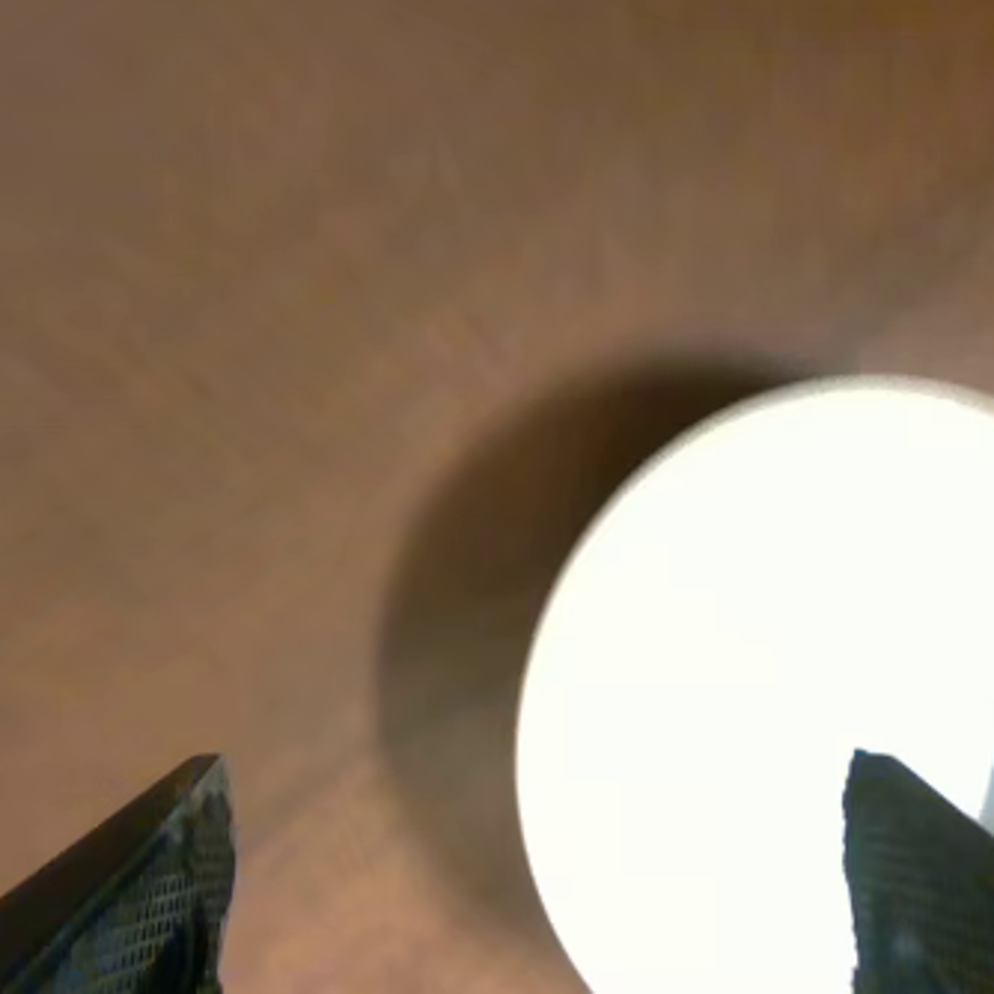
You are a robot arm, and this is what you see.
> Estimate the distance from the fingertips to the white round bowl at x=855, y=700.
24.8 centimeters
